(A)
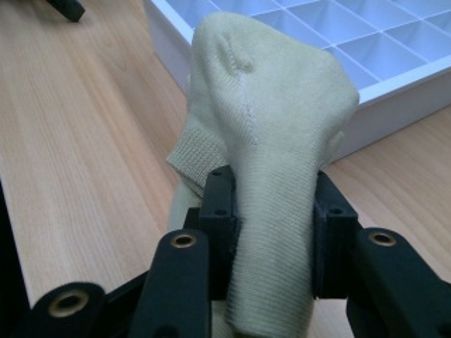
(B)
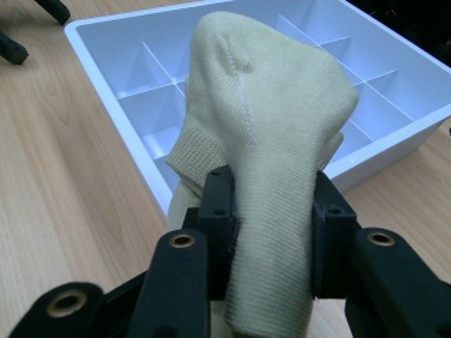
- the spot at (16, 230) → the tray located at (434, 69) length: 40 cm
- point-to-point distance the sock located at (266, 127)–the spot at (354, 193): 23 cm
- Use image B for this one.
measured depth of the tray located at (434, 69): 30 cm
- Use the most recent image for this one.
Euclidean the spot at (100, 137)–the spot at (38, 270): 13 cm
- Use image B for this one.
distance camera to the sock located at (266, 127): 9 cm
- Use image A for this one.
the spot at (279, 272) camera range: 7 cm
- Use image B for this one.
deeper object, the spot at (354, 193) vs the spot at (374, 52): the spot at (374, 52)
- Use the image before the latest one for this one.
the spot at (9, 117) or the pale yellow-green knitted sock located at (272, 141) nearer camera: the pale yellow-green knitted sock located at (272, 141)
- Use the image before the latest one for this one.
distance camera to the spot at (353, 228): 7 cm
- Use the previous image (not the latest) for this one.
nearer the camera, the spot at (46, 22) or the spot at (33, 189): the spot at (33, 189)
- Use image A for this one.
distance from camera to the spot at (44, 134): 26 cm
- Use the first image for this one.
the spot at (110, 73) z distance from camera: 31 cm
